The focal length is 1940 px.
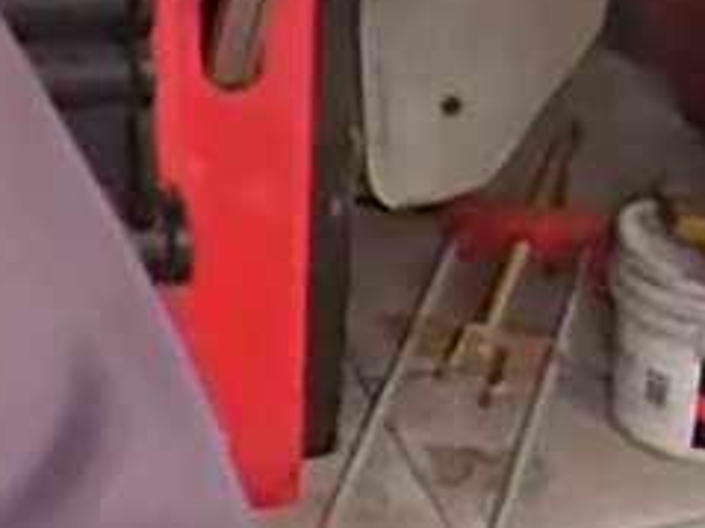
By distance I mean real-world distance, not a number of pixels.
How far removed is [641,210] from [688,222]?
0.036 meters

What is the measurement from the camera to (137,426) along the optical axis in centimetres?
25.7

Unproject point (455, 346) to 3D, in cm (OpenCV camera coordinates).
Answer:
(6.0, 4.8, 114.2)

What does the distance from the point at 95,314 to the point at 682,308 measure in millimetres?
903

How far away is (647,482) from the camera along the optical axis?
1180 millimetres

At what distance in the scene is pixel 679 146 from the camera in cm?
161.9

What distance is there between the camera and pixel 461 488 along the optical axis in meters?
1.177

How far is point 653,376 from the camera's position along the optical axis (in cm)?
117.0

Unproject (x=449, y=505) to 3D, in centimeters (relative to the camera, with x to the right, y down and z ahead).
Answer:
(5.8, 14.6, 117.2)

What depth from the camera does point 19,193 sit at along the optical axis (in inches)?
10.33

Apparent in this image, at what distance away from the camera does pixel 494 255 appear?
1.233 m

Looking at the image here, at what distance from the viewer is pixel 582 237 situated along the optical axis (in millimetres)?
1214

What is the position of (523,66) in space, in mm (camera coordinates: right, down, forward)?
(95, -110, 1086)

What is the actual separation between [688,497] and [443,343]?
0.179m

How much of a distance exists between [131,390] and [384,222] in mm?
1093

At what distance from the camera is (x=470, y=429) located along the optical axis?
4.095 feet
